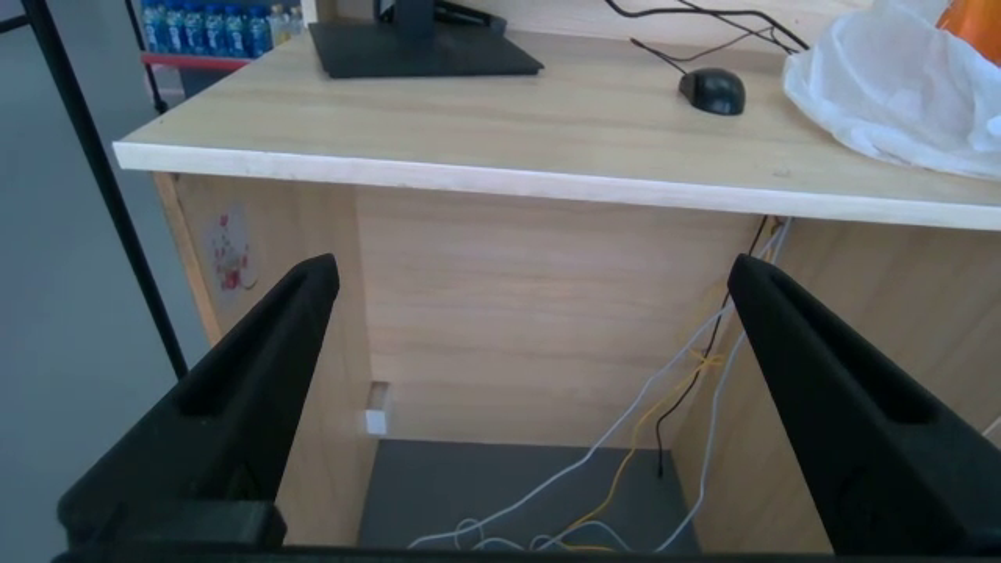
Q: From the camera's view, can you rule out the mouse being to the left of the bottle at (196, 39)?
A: yes
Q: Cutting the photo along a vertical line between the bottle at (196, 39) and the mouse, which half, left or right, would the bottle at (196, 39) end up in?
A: left
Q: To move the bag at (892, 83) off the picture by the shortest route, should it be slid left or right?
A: right
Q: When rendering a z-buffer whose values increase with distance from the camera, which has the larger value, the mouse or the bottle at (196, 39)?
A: the bottle
